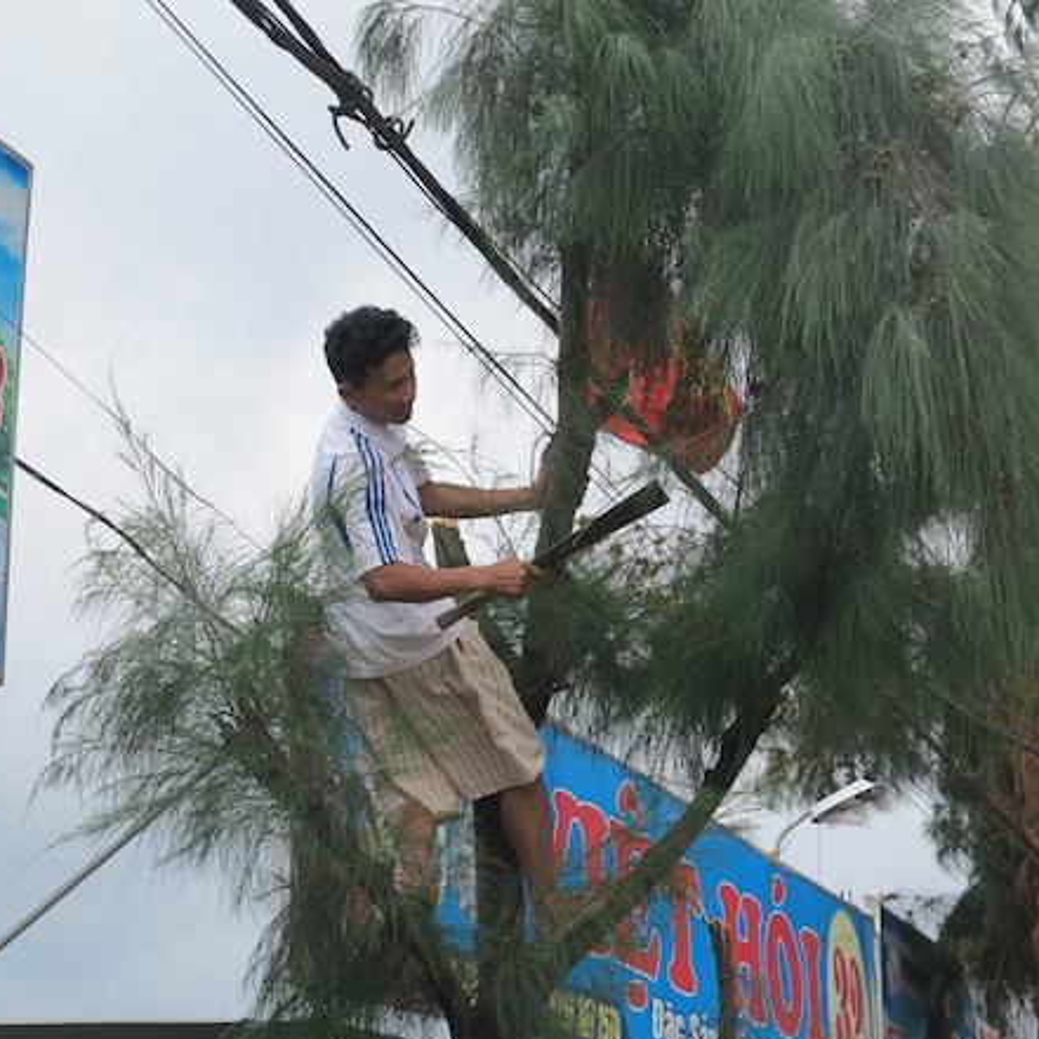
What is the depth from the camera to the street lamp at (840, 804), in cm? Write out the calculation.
Opposite edges: (812, 823), (879, 783)
Real size across the view: about 29.3 cm
Apparent size = sqrt((879 - 812)^2 + (823 - 783)^2) = 78 px
Focal length: about 2600 px
Depth = focal length * real size / apparent size = 2600 * 29.3 / 78 = 976.7 cm
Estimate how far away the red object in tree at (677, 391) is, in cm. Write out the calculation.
Opposite edges: (685, 327), (686, 468)
Real size across the view: about 25.1 cm
Apparent size = sqrt((686 - 685)^2 + (468 - 327)^2) = 141 px
Depth = focal length * real size / apparent size = 2600 * 25.1 / 141 = 462.8 cm
